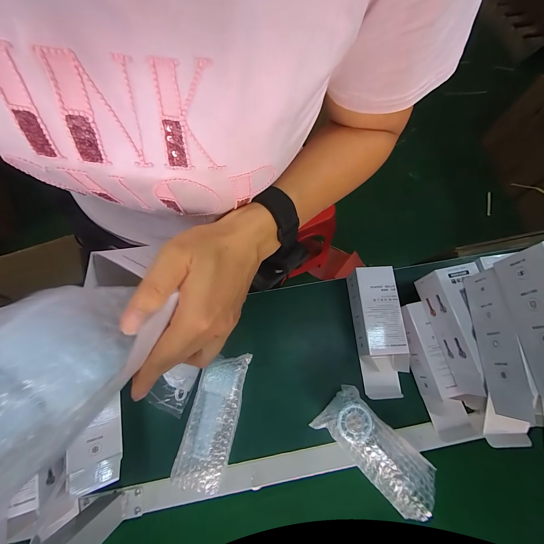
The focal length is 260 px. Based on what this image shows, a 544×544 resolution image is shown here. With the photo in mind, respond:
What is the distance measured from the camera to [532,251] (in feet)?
0.978

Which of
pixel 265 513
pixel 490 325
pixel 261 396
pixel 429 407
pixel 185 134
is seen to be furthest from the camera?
pixel 265 513

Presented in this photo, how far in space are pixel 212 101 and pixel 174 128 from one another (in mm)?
29

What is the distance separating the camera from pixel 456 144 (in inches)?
72.68

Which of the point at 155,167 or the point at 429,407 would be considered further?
the point at 429,407

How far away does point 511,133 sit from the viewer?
1.521m

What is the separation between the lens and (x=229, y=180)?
179 millimetres

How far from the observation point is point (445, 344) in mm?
432

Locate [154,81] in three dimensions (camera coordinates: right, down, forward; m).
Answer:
(-0.065, -0.105, 0.142)

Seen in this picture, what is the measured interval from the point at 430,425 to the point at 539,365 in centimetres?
24.4

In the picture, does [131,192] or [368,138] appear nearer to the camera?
[131,192]

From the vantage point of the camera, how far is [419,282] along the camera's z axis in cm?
47.2

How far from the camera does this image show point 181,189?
7.17 inches

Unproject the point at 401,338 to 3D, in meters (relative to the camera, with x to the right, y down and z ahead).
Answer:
(0.228, 0.118, 0.457)

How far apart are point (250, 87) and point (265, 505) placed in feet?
3.102

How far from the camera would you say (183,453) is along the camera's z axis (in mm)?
407

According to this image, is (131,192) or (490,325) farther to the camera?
(490,325)

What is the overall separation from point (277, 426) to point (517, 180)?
1.833 metres

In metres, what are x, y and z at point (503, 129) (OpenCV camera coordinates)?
(1.408, -0.866, 1.572)

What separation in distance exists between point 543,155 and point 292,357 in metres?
1.668

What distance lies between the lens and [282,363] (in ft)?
2.033

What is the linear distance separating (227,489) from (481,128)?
2325 millimetres

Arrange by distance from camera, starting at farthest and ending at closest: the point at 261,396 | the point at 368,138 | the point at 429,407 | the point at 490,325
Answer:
the point at 261,396 > the point at 429,407 > the point at 490,325 > the point at 368,138
